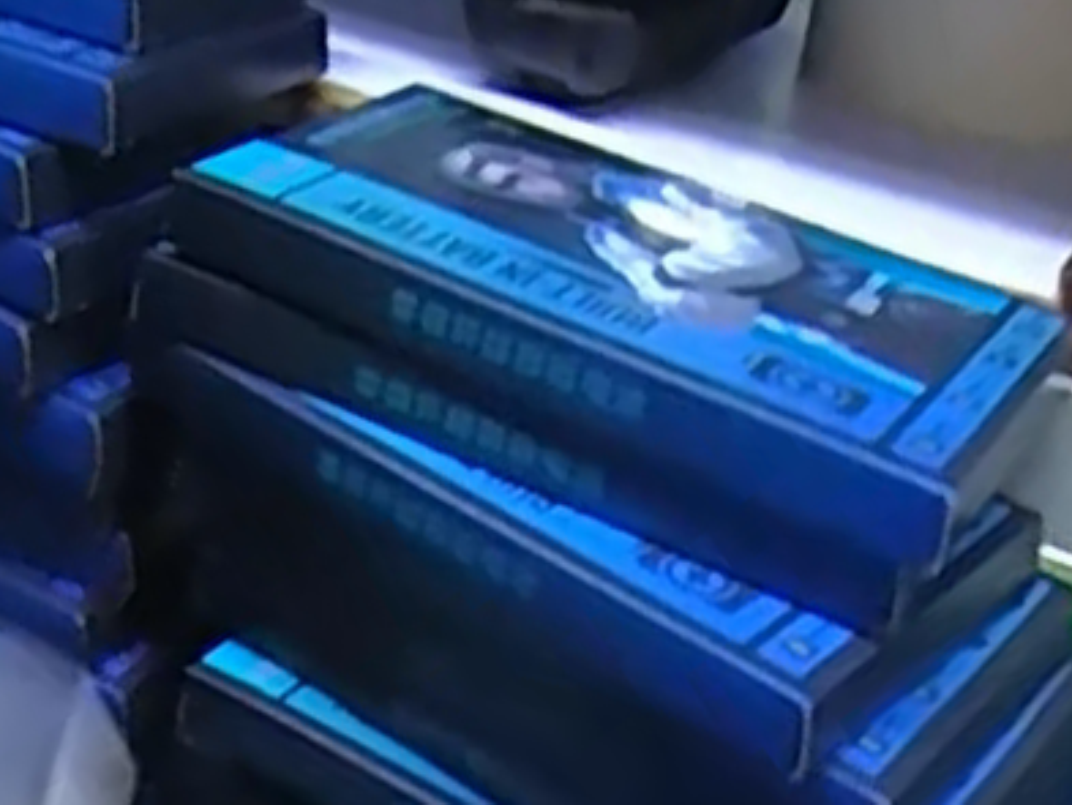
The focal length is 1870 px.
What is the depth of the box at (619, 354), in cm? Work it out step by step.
Edges: (176, 189), (1000, 485)
Physical size ≈ 17.9 cm
Size in pixels = √((1000 - 176)² + (485 - 189)²) = 876 px
Distance = focal length × physical size / size in pixels = 1870 × 17.9 / 876 = 38.2 cm
